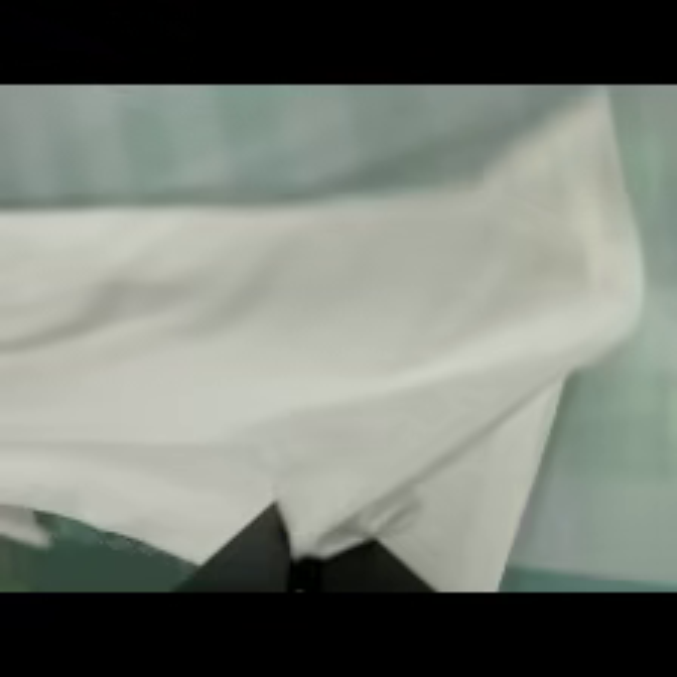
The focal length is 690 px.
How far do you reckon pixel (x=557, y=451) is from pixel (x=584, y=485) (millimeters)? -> 18mm.
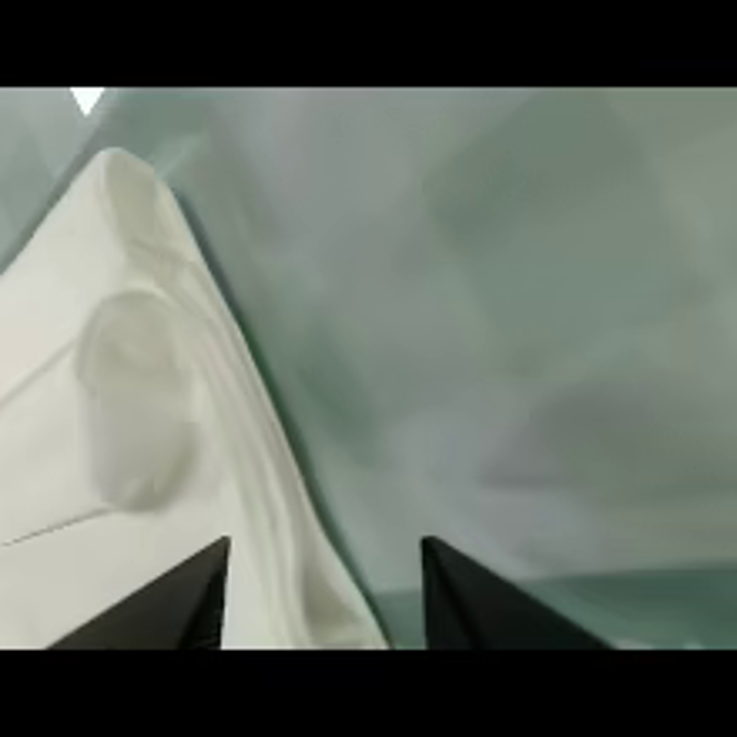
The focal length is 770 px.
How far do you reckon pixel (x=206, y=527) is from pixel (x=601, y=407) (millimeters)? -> 126mm.
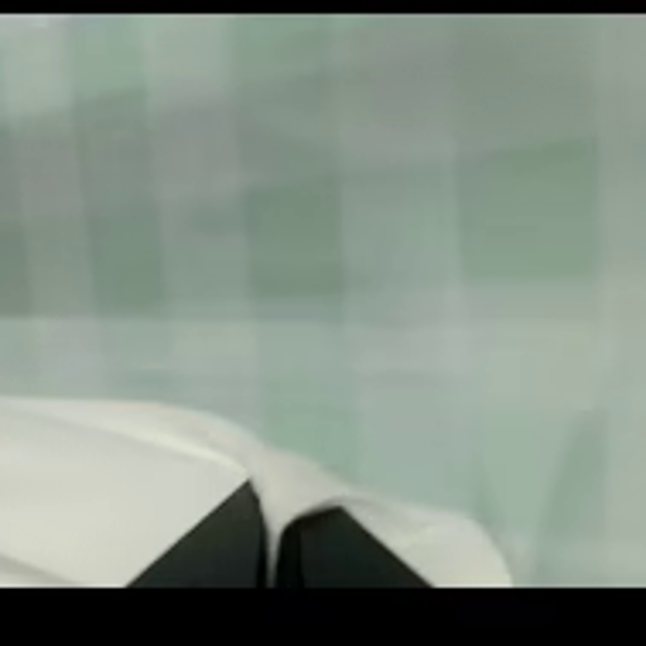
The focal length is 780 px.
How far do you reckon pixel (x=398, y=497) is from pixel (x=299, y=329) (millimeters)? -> 67mm.
